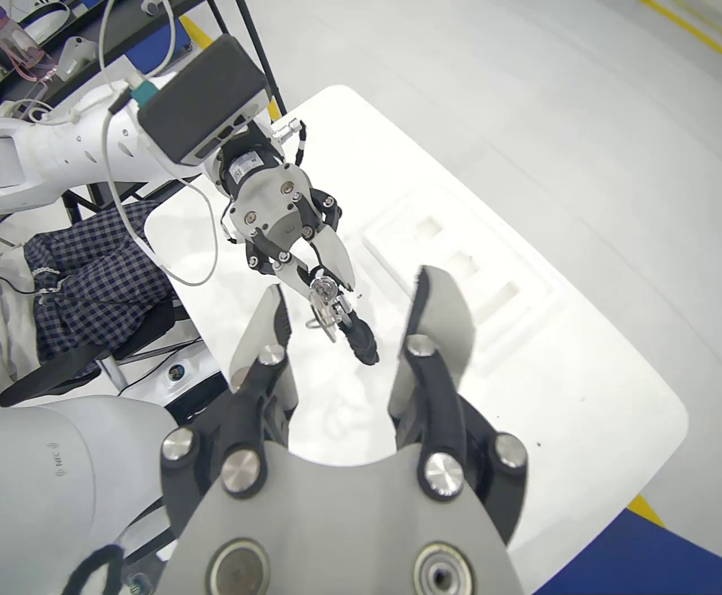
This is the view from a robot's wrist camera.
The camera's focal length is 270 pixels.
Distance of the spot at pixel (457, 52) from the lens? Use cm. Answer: approx. 142.5 cm
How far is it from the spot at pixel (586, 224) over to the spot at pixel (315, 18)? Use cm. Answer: approx. 196.3 cm
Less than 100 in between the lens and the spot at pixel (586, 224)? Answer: yes
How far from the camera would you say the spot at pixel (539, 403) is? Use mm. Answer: approx. 427 mm
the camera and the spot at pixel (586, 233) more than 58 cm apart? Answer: yes
